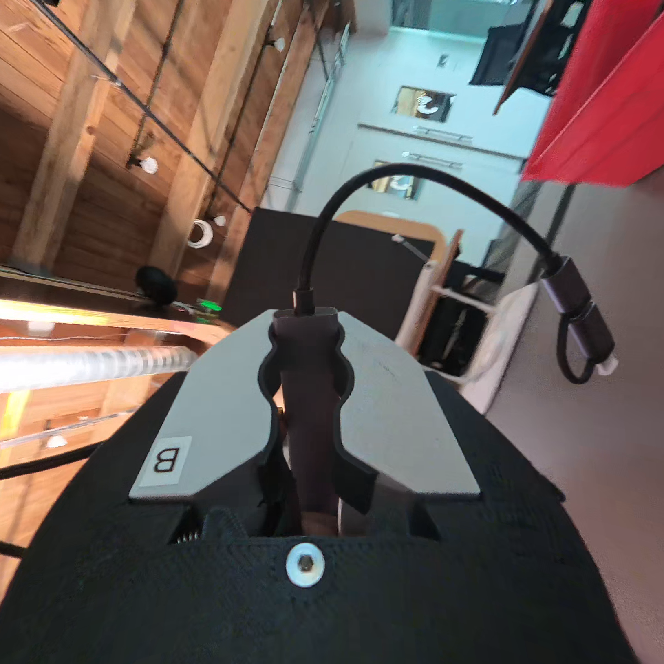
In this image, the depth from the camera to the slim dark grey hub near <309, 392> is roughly 118 millimeters.
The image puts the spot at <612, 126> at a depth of 299 millimeters.
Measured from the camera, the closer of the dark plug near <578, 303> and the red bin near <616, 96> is the dark plug.
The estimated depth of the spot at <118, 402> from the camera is 3289 millimeters.
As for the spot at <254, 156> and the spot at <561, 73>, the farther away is the spot at <254, 156>.
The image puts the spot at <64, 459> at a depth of 356 millimeters.
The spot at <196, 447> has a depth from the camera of 73 millimeters.
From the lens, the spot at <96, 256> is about 2731 millimeters away.
